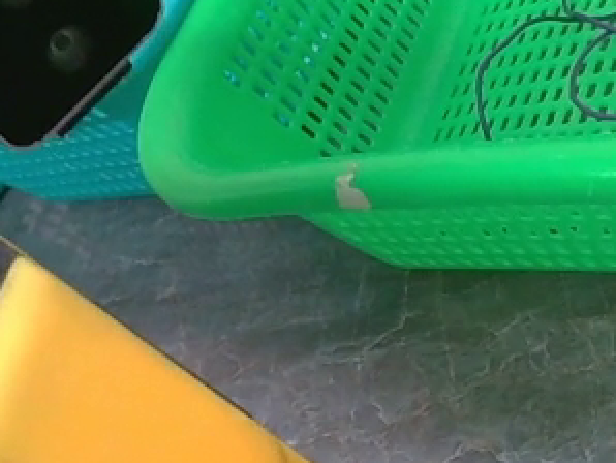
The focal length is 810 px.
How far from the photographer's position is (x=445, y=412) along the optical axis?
0.258 m

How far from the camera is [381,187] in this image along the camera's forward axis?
18.5cm

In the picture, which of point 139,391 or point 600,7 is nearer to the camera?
point 139,391

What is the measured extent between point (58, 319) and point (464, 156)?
0.356ft

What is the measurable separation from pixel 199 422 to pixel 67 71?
0.093 m

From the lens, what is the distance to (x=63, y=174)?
0.436 m

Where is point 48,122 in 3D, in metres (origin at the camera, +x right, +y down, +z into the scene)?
(-0.050, -0.021, 0.165)

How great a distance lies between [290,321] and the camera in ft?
1.074

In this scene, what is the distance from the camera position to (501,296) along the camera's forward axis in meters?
0.270

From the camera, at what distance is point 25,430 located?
82 millimetres

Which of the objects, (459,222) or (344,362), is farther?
(344,362)

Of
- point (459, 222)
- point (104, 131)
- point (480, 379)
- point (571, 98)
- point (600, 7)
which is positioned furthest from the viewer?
point (104, 131)

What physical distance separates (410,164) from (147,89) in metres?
0.133

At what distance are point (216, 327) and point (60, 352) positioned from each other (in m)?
0.270

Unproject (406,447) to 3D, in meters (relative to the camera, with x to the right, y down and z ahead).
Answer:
(0.032, 0.071, 0.259)

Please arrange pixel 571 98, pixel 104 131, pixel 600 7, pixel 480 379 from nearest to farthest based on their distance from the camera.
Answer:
pixel 480 379 < pixel 571 98 < pixel 600 7 < pixel 104 131

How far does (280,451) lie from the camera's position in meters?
0.096

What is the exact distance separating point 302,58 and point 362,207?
0.139 m

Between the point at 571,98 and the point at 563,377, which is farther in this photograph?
the point at 571,98

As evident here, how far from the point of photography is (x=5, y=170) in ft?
1.495

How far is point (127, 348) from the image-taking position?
0.088 m

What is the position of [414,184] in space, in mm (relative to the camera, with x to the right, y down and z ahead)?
(24, -10, 180)

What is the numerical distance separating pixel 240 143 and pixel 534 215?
11.6 cm
